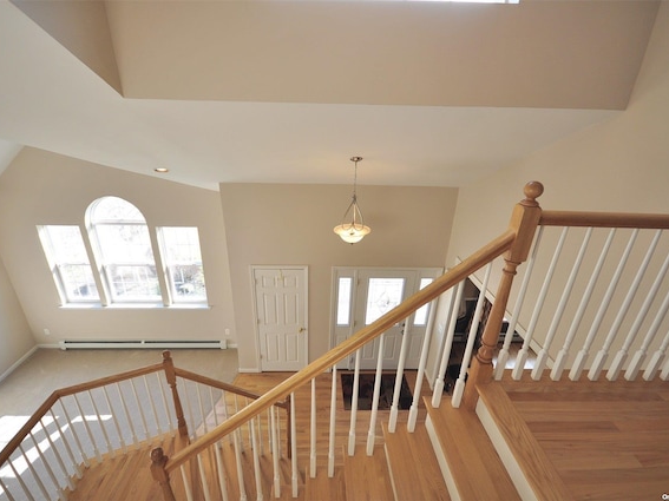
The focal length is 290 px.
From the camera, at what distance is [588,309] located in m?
1.97

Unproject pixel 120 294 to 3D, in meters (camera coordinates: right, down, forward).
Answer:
(-3.76, 0.77, 5.07)

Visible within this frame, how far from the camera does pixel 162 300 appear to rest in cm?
503

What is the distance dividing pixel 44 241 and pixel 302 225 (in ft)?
14.0

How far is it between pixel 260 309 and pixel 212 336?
58.6 inches

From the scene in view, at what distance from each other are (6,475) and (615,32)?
643 cm

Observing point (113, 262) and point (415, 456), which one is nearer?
point (415, 456)

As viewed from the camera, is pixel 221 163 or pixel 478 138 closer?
pixel 478 138

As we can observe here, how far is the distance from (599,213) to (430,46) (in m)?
1.04

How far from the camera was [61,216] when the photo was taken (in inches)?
174

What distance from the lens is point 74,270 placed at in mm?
4907

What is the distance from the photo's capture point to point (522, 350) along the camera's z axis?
1321 mm

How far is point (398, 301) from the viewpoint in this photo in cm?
452

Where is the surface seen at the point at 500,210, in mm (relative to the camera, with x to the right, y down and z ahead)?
(1586, -382, 2863)

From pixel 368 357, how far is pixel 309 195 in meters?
2.74

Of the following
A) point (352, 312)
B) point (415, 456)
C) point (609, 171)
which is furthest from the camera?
point (352, 312)

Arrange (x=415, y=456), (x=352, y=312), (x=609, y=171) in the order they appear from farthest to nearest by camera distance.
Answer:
(x=352, y=312) → (x=609, y=171) → (x=415, y=456)

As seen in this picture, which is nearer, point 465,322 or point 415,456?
point 415,456

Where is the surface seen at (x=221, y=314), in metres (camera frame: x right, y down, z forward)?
(-1.98, 1.11, 5.06)

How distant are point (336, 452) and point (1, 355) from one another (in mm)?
5510

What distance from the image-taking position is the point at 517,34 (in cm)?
143

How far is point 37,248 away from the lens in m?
4.60

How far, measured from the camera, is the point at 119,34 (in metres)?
1.31
